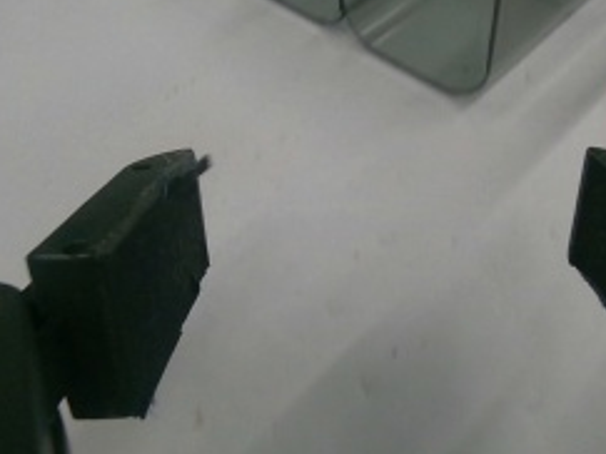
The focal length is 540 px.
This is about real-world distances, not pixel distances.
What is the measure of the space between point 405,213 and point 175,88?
97 millimetres

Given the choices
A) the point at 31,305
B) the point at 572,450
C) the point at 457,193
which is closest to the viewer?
the point at 31,305

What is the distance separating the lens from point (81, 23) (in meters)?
0.228

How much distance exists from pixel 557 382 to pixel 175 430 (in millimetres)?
88

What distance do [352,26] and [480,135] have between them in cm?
6.5

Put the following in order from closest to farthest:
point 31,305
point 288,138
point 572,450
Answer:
1. point 31,305
2. point 572,450
3. point 288,138

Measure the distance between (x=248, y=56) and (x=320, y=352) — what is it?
0.117 meters

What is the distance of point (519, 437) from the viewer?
0.114m

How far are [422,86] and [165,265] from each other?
0.118m

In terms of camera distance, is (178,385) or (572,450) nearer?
(572,450)

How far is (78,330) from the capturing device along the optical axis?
3.02 inches

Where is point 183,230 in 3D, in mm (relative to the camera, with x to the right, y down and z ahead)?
(-21, 1, 100)

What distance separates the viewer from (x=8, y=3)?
244 millimetres

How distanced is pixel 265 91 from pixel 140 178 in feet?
0.327

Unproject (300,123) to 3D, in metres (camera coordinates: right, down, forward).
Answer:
(0.000, -0.034, 0.177)

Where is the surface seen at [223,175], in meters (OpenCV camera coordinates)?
(-0.024, -0.016, 0.169)

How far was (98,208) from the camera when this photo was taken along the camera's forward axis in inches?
3.43

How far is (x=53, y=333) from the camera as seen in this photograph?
0.076 metres

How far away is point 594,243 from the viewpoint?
0.095 meters

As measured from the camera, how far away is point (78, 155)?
0.184 m

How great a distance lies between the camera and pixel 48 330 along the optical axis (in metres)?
0.075

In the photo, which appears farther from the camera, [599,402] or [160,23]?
[160,23]

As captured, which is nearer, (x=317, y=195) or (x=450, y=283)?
(x=450, y=283)
